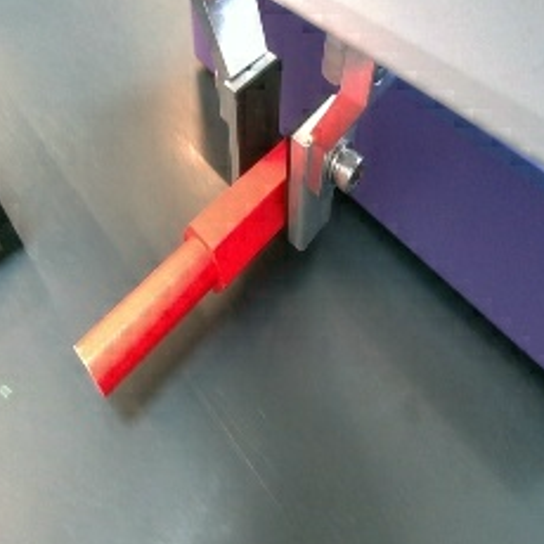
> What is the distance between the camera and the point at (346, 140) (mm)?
~121 millimetres
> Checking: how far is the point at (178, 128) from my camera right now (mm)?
~191 millimetres
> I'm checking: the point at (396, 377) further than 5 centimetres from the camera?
Yes
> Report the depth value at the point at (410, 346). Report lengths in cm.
~14.1 centimetres
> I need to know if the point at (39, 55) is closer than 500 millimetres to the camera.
Yes
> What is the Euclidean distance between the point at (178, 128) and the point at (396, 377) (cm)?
~13.8 centimetres
